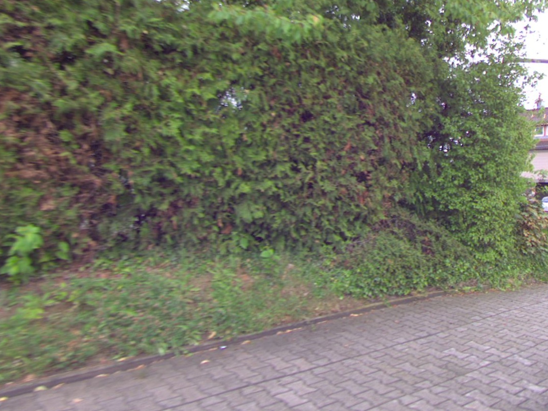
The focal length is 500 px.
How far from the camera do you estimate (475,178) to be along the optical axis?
6425 millimetres

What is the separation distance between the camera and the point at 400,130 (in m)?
5.92

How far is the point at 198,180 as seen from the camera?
15.5 feet

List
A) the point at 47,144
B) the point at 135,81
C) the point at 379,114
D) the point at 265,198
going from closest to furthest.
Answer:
the point at 47,144
the point at 135,81
the point at 265,198
the point at 379,114

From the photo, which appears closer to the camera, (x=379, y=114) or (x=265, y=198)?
(x=265, y=198)

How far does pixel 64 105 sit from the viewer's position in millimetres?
3896

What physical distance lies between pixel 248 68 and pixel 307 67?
0.61 metres

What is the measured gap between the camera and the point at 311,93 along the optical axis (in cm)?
484

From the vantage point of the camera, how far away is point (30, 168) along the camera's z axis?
3842 mm

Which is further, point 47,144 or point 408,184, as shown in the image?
point 408,184

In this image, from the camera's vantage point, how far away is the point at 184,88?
4454 millimetres

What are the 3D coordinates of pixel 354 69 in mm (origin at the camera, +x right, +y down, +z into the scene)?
(835, -1350, 5093)

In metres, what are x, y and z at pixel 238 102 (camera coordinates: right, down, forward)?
(-0.32, -0.93, 4.72)

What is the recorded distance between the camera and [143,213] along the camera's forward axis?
516cm

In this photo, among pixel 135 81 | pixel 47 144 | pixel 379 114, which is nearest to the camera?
pixel 47 144

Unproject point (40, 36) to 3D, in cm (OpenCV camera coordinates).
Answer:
(-171, -120, 382)

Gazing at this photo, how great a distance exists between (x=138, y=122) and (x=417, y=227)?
3.83 meters

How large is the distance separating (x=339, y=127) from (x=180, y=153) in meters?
1.59

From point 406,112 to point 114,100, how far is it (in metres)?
3.36

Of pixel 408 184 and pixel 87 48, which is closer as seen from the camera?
pixel 87 48

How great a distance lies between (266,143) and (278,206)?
0.66m

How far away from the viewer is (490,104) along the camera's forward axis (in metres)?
6.50

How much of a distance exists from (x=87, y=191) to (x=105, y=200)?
28.2 inches
